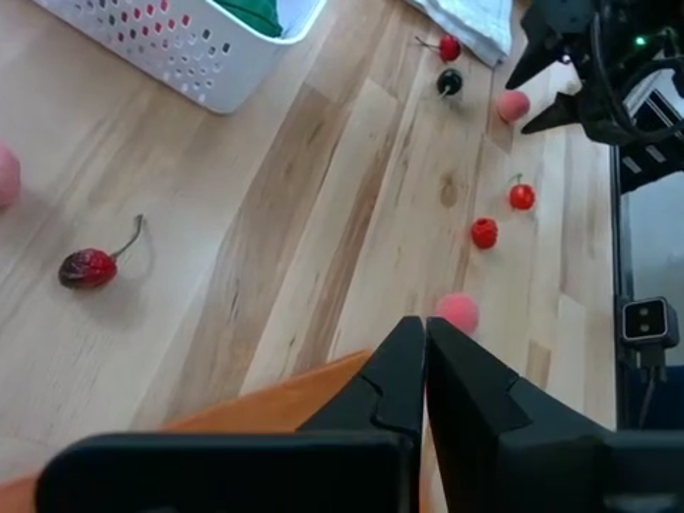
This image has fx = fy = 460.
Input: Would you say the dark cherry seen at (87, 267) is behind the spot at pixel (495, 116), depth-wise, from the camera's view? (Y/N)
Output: N
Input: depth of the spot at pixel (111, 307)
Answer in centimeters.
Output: approximately 23.8 cm
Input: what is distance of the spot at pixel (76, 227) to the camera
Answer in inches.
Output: approximately 9.5 in
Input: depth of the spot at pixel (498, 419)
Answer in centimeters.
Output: approximately 5.9 cm
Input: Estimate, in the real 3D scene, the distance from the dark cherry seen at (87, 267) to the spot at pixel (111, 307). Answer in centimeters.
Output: approximately 2.6 cm
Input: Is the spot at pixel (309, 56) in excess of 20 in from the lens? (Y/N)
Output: N
